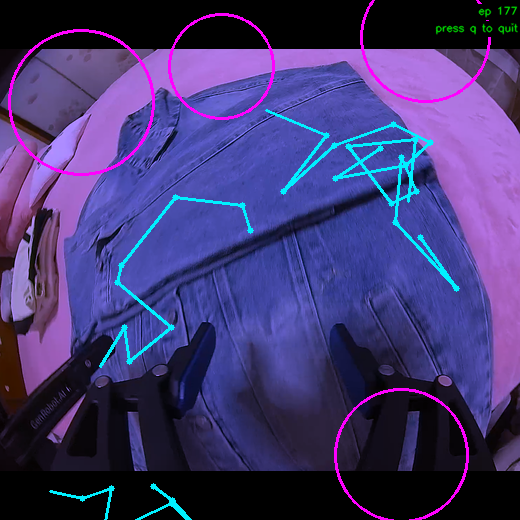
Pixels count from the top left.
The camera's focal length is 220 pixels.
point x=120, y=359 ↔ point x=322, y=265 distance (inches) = 10.9
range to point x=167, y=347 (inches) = 7.9
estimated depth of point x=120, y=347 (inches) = 8.9
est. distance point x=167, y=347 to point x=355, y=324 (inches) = 7.3
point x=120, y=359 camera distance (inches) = 8.7
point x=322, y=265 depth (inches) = 6.7
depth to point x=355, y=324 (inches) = 5.9
